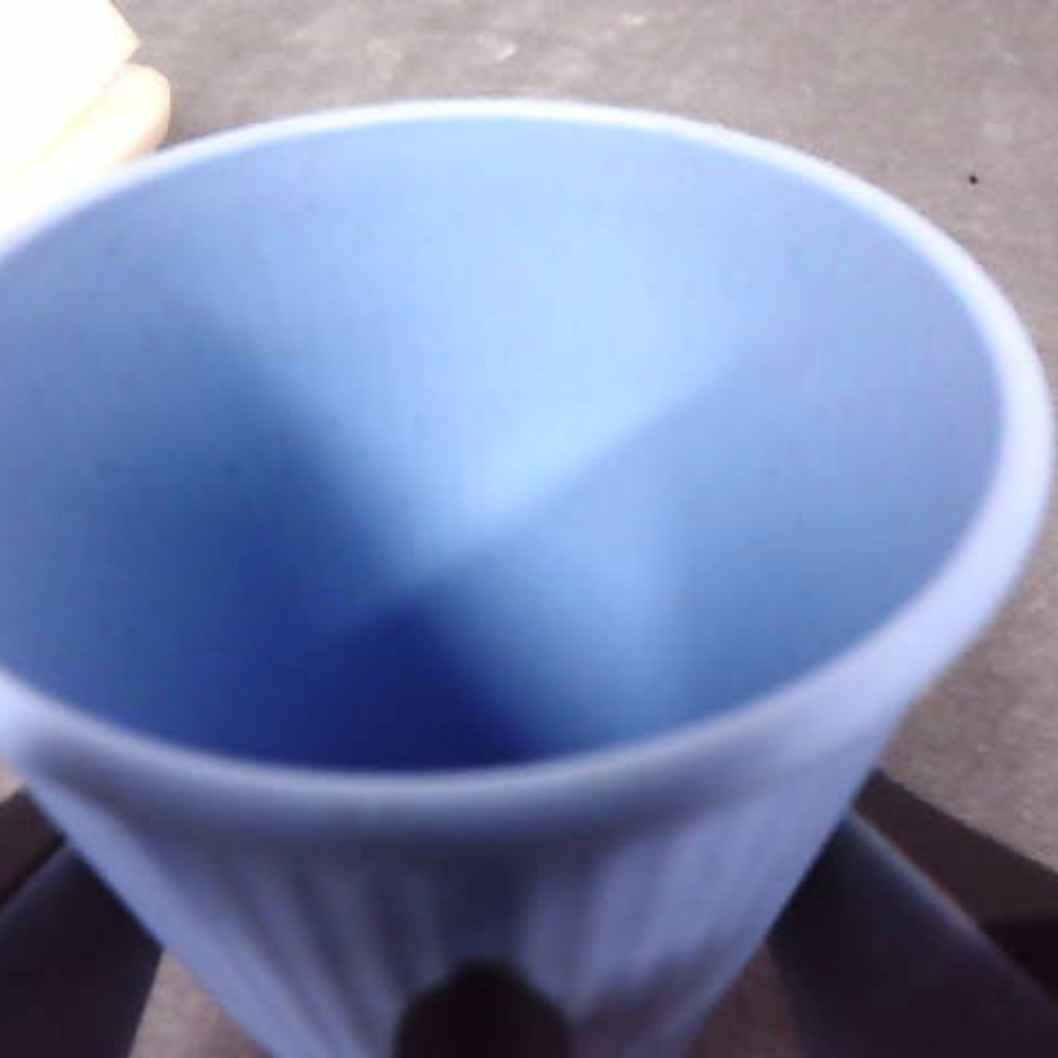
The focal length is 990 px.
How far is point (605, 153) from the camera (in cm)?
9.1
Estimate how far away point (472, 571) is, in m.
0.12
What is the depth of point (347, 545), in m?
0.12
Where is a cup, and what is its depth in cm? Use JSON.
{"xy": [450, 441], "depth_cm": 11.3}
